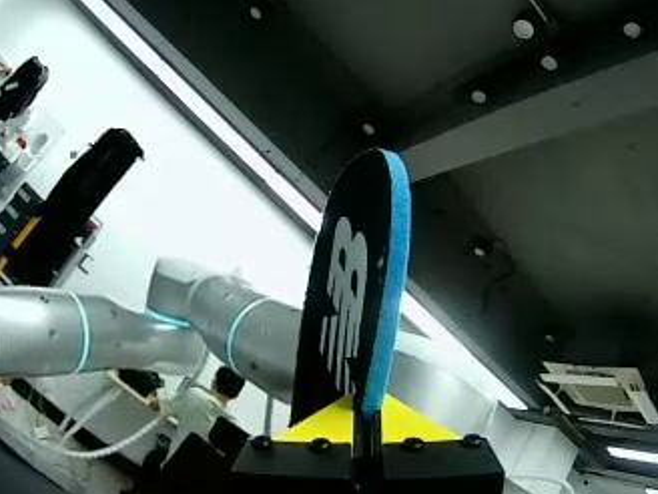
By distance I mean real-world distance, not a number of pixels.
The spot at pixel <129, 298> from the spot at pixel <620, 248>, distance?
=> About 354.3 cm, straight-line.
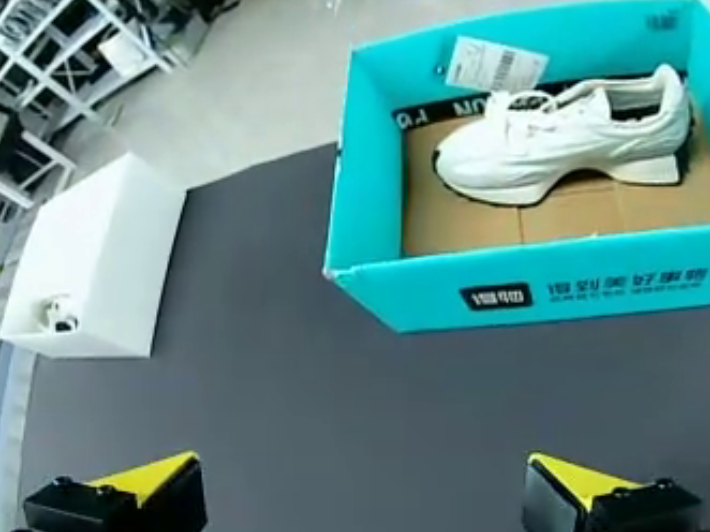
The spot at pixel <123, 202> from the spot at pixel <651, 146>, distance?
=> About 70.5 cm, straight-line.
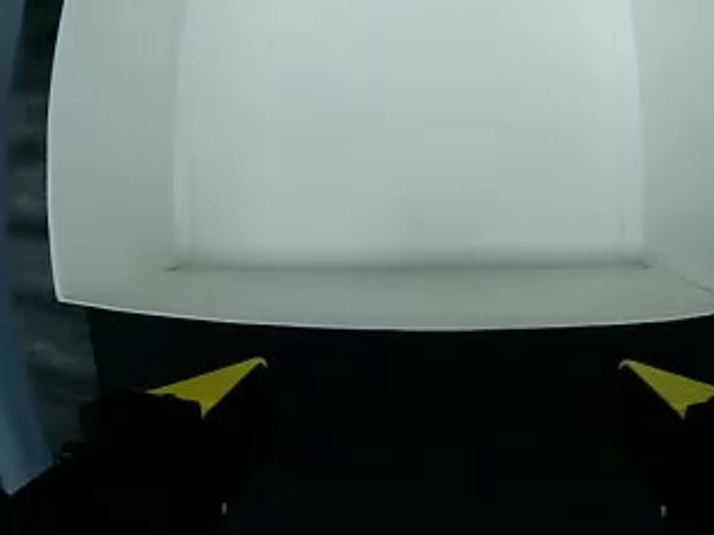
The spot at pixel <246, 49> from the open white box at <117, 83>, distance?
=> About 10.9 cm, straight-line.
